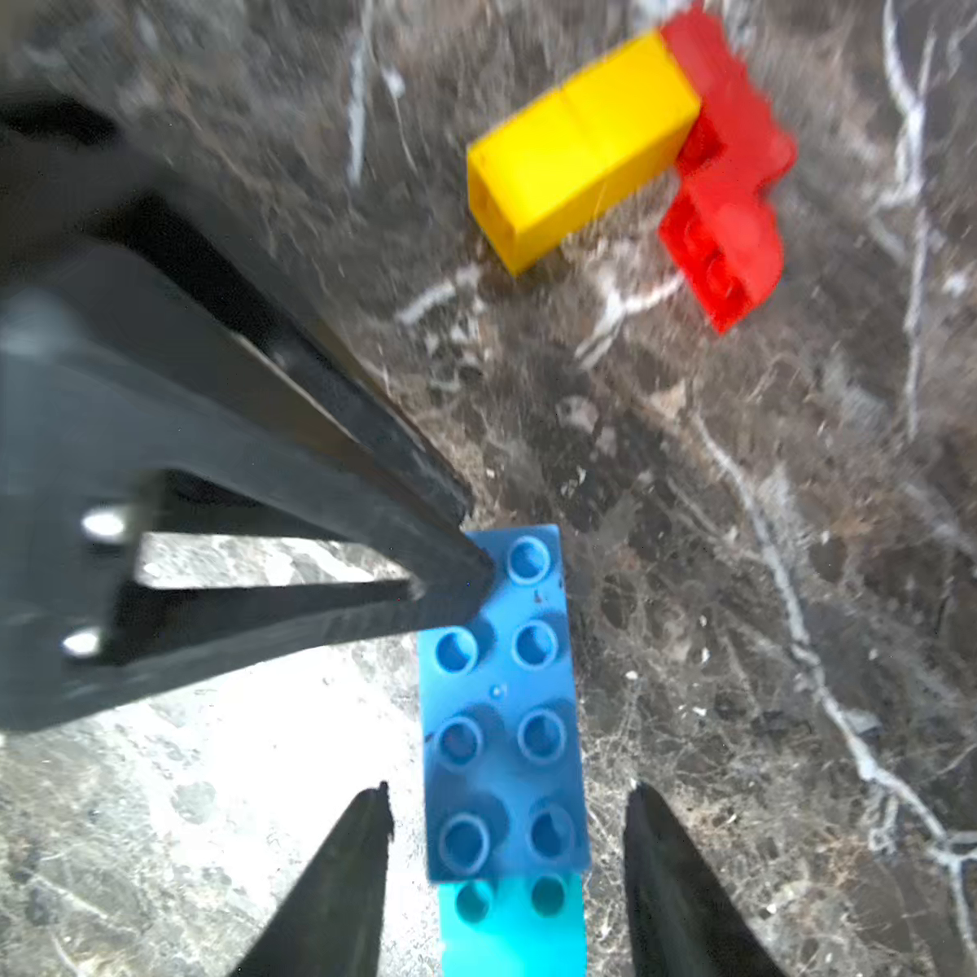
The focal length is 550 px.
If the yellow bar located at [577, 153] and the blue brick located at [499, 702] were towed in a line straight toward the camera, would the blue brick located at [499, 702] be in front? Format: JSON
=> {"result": "yes"}
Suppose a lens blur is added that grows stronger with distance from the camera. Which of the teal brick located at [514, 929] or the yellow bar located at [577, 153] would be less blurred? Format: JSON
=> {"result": "the teal brick"}
